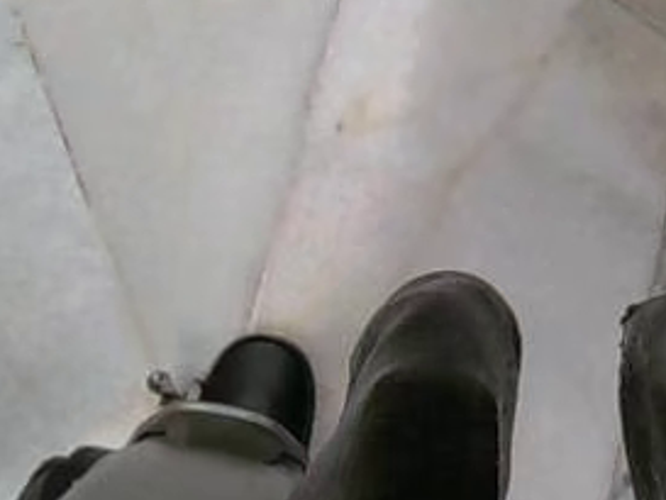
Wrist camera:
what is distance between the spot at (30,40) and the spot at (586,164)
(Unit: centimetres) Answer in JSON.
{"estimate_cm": 36.2}
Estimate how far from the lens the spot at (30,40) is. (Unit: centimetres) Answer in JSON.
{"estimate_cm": 65.0}
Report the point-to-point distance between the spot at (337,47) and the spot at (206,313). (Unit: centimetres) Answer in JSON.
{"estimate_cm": 19.1}
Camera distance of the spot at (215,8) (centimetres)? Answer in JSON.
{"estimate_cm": 64.1}
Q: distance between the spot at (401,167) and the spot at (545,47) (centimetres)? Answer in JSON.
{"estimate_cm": 12.4}
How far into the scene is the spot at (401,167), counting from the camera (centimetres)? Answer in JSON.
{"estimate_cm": 64.0}
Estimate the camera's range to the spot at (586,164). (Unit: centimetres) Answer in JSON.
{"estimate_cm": 63.4}
